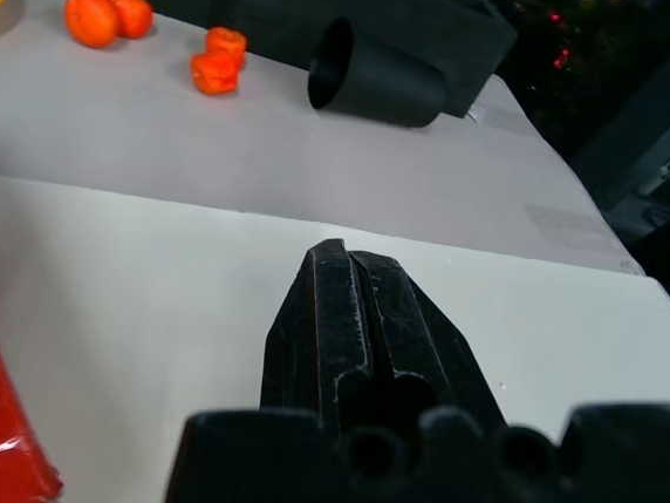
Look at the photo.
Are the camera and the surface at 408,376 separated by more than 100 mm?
no
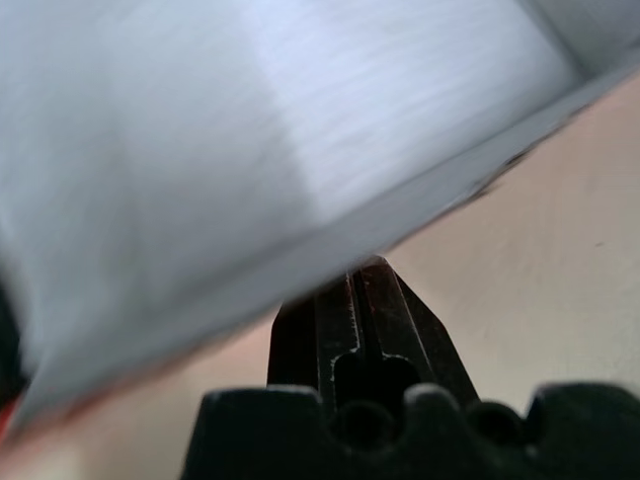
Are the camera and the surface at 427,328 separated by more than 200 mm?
no
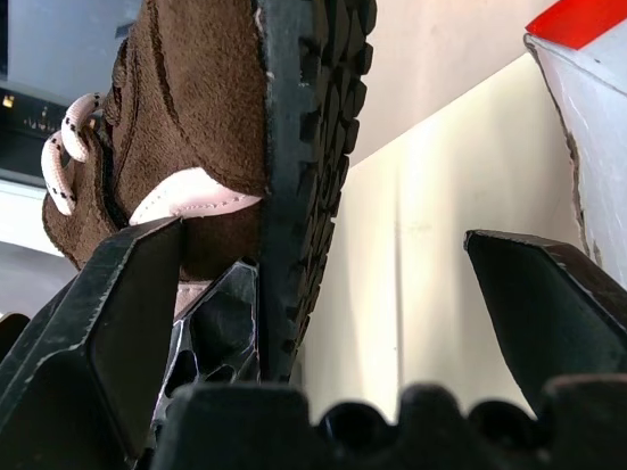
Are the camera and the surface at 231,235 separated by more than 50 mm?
yes
